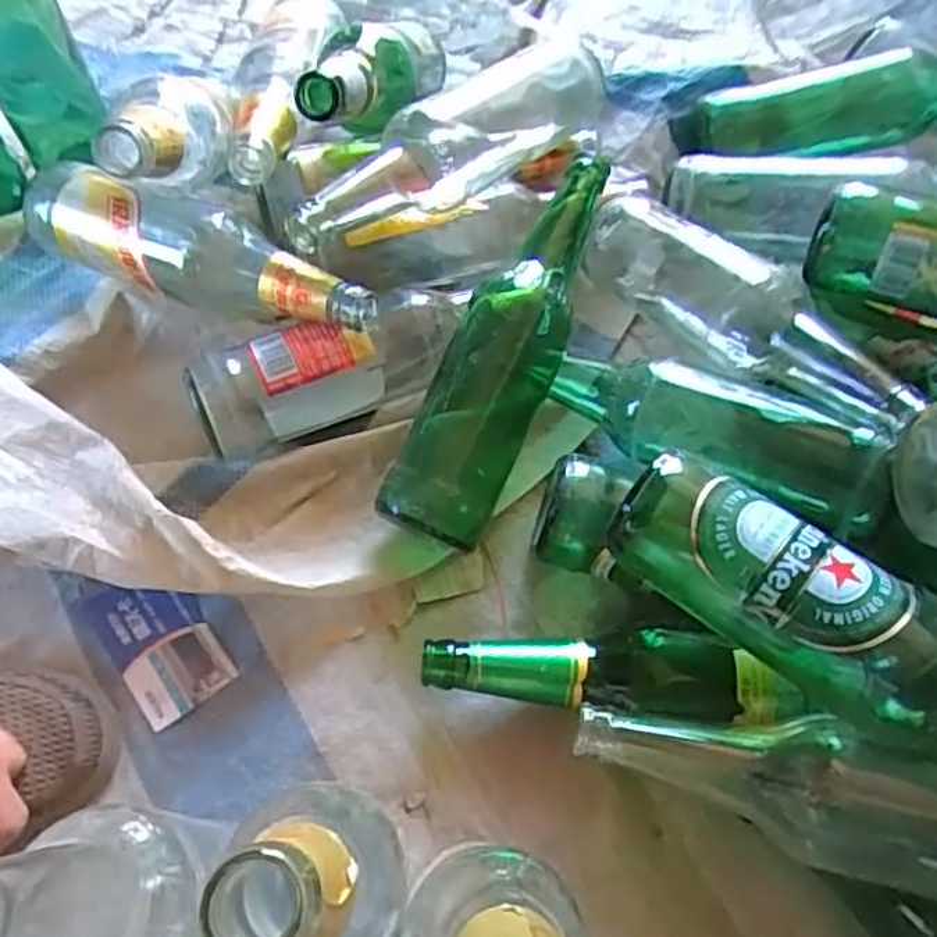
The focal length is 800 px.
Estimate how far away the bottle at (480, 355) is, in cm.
50.8
